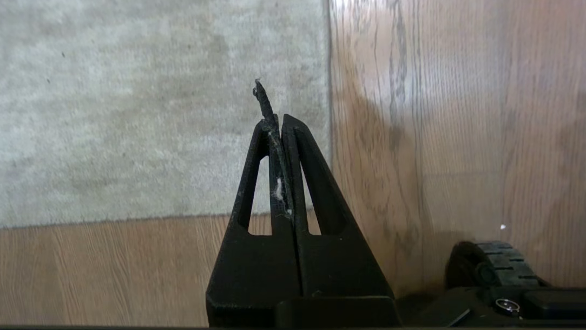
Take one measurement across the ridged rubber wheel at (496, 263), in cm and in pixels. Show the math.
True span ≈ 11.3 cm
Edge pixels: (447, 265), (526, 262)
Span in pixels = √((526 − 447)² + (265 − 262)²) = 79 px
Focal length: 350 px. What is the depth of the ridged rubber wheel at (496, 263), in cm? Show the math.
Depth = focal length × true span / span in pixels = 350 × 11.3 / 79 = 50.1 cm
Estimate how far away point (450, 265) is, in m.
0.570
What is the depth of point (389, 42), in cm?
55.1
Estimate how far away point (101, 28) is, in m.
0.556
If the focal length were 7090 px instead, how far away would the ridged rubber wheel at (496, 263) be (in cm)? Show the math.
Depth = focal length × true span / span in pixels = 7090 × 11.3 / 79 = 1014.1 cm
